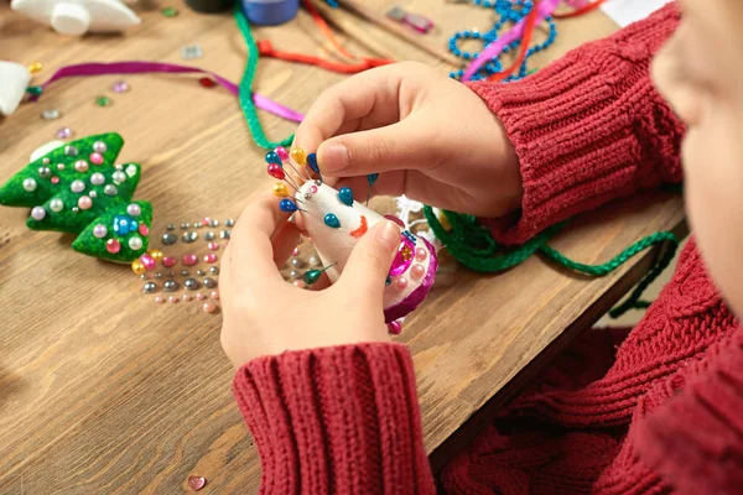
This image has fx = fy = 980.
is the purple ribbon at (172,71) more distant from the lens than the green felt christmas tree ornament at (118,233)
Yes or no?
yes
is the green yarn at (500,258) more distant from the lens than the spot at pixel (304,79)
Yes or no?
no
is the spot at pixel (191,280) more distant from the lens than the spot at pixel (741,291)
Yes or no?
yes
